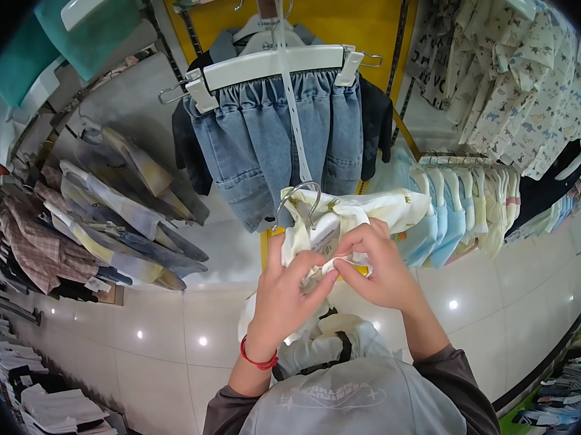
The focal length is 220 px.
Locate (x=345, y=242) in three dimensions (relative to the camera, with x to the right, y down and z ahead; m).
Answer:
(0.056, 0.025, 0.224)

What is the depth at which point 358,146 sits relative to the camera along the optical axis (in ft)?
1.12

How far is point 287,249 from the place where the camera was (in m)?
0.23

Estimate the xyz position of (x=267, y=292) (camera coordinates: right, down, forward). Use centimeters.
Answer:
(-2.5, 8.1, 23.1)

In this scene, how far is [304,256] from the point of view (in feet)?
0.75

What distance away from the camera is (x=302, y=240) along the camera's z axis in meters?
0.23

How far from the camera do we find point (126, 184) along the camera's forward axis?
2.097 feet

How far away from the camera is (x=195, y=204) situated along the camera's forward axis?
2.726 ft

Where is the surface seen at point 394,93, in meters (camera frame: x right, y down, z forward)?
(0.310, -0.379, 0.545)

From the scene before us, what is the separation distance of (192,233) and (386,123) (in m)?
1.11

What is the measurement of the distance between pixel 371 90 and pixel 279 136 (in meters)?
0.16

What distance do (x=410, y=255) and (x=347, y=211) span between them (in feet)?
1.91

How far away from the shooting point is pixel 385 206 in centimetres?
28.8

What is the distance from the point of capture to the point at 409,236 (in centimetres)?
65.8

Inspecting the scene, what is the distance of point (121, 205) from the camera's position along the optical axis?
1.361 ft

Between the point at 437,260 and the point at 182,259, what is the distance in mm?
886

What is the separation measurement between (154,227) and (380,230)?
1.810 feet
